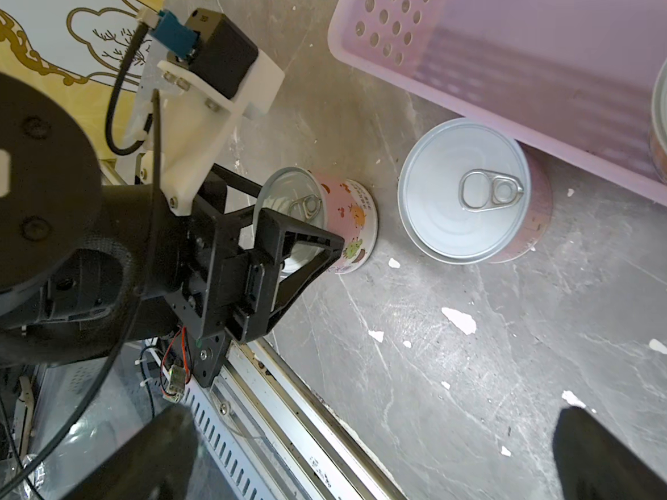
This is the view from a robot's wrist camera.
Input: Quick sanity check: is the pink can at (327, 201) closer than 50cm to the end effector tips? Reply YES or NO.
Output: YES
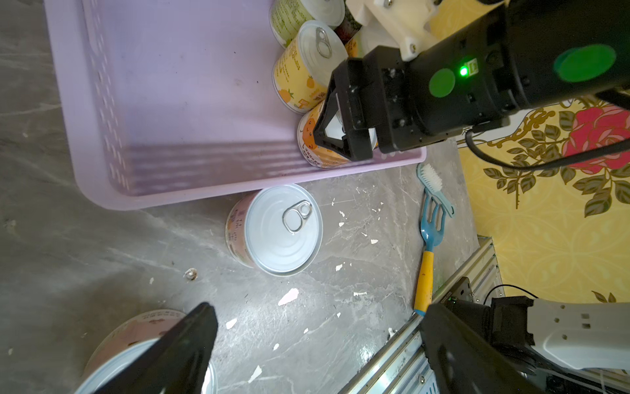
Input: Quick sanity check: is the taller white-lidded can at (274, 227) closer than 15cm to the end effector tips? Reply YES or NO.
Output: YES
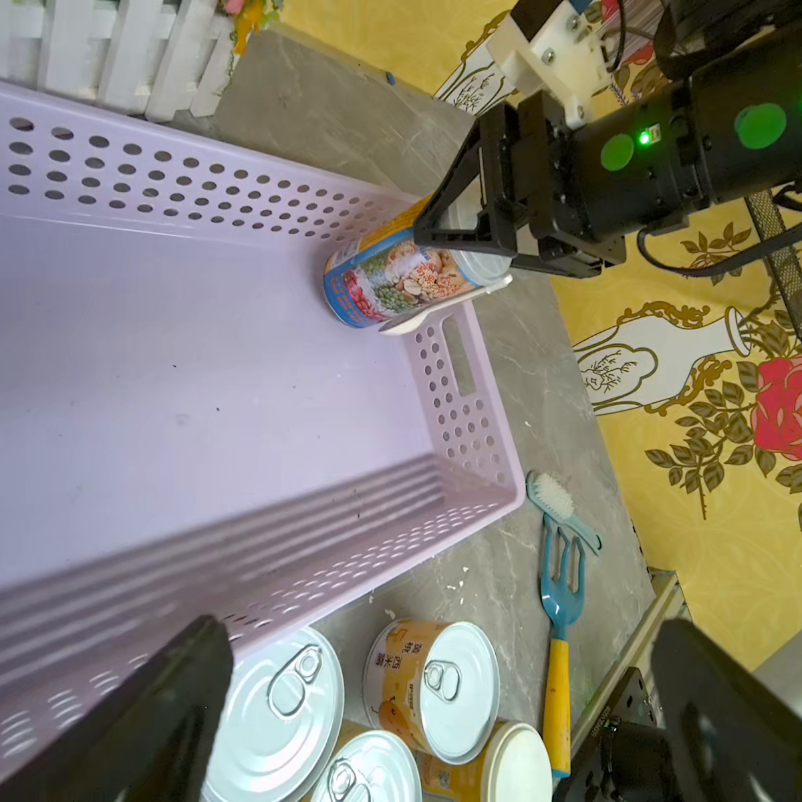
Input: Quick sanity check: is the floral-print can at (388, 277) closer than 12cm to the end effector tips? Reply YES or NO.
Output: NO
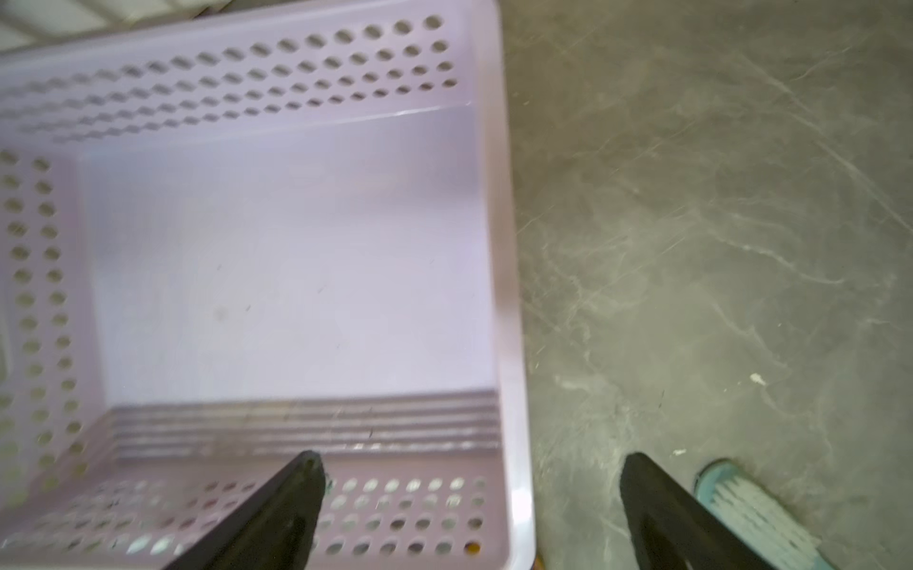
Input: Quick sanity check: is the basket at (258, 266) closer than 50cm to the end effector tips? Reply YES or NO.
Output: YES
